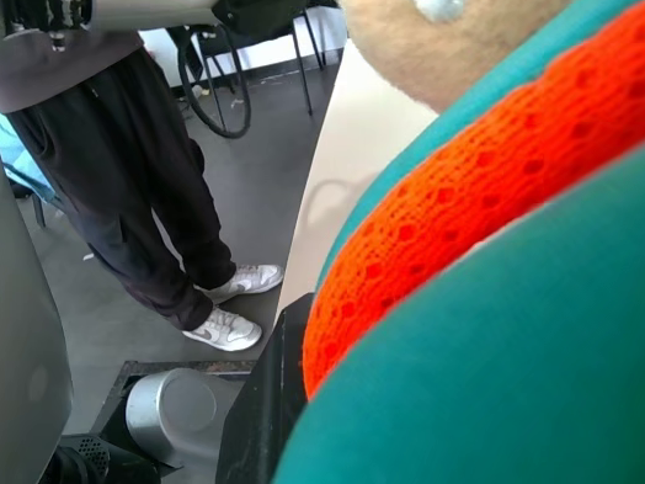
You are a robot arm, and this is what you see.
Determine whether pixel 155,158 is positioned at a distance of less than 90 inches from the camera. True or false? true
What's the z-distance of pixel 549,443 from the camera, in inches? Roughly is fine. about 2 inches
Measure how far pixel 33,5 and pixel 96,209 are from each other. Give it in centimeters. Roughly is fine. about 67 centimeters
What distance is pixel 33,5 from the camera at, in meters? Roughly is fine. about 0.25 meters
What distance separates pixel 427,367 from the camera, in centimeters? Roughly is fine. about 5 centimeters
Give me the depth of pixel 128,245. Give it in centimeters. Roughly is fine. about 90 centimeters
